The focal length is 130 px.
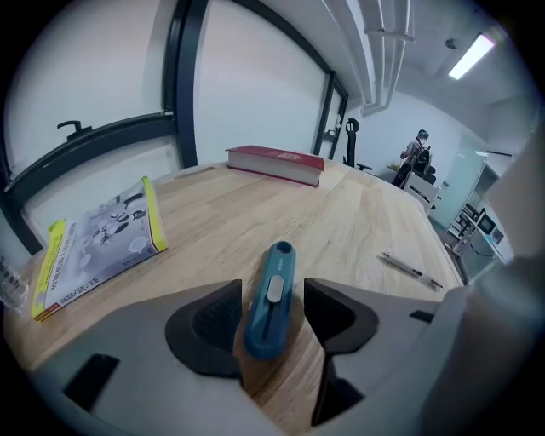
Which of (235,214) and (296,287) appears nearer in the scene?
(296,287)

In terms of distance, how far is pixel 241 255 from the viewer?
0.137 meters

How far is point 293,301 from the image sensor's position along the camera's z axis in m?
0.103

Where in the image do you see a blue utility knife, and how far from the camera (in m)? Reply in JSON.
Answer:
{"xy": [270, 299], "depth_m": 0.089}

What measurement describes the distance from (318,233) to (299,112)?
1.437 meters

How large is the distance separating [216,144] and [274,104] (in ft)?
1.982

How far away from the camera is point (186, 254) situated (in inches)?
4.96

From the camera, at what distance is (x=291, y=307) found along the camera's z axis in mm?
98

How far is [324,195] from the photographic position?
28.4 cm

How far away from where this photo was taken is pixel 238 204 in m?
0.213

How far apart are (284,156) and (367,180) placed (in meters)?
0.406

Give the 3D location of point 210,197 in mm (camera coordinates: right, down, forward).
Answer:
(-114, -35, 221)

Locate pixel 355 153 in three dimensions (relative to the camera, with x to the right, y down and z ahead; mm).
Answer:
(1978, -1512, 2572)

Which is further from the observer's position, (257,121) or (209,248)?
(257,121)

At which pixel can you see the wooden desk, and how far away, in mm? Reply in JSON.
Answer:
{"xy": [358, 213], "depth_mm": 239}

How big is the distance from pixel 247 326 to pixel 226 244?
3.63 inches

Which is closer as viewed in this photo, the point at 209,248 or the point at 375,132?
the point at 209,248

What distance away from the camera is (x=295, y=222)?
0.193 m

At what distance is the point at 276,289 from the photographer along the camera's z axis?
9.6 cm
